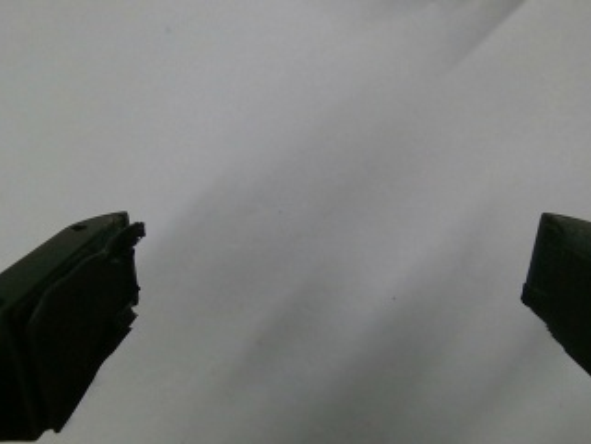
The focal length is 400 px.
how far away is point <571, 415> from the camera in this shot -> 114 millimeters.
what depth is point <573, 226> at -> Estimated at 79 millimeters.
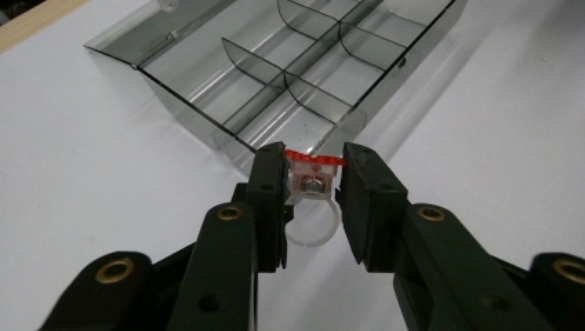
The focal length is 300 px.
how far away is point <396, 124> from the camera in this shot -> 191 millimeters.
what depth is point <117, 192> at -> Estimated at 186 millimeters.
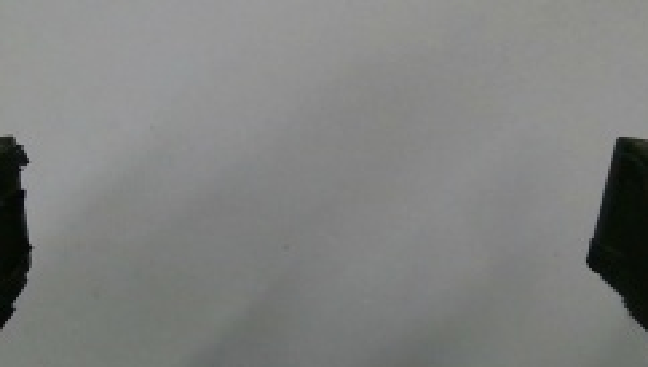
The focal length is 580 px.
how far away is point <622, 44> from the camera in this shot -> 163 millimeters.
what depth is point <552, 145> at -> Estimated at 152 millimeters.
